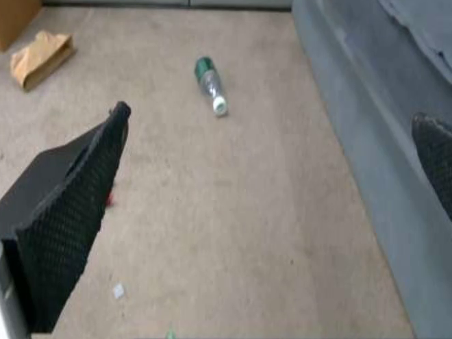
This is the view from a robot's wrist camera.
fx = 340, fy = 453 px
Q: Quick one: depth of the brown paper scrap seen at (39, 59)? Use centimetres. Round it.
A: 87 centimetres.
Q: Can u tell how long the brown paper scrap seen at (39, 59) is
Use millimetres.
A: 169 millimetres.
